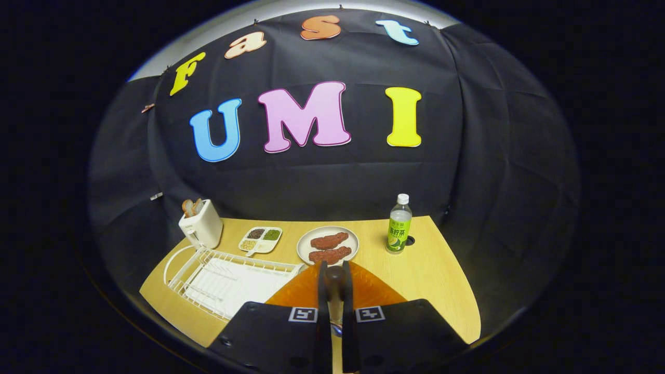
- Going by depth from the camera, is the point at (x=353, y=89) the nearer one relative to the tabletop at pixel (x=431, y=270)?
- no
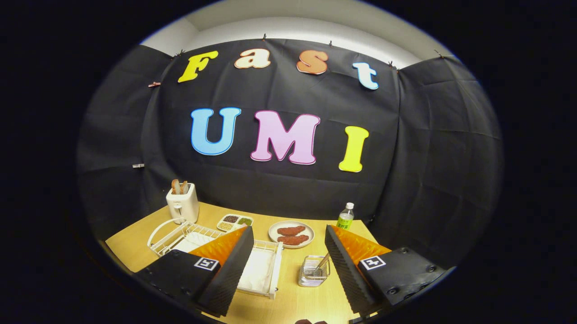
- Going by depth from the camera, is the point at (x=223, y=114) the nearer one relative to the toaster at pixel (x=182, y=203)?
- no
